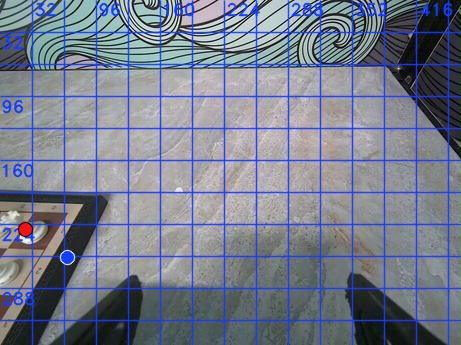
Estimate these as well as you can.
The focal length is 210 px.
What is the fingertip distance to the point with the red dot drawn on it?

The point with the red dot drawn on it lies roughly 19 centimeters from the fingertips.

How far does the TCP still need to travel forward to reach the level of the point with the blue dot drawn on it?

The forward offset of the point with the blue dot drawn on it from the gripper's fingertips along the gripper's pointing direction is 6 centimeters.

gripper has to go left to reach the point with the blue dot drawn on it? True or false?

True

